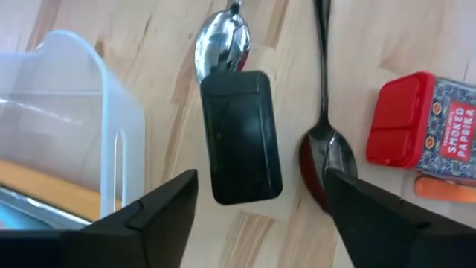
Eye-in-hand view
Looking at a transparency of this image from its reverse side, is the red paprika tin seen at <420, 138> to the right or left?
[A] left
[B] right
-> [A]
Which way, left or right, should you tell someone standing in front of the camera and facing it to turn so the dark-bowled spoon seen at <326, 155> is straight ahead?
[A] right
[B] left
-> [B]
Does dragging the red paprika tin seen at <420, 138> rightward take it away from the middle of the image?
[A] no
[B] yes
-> [B]
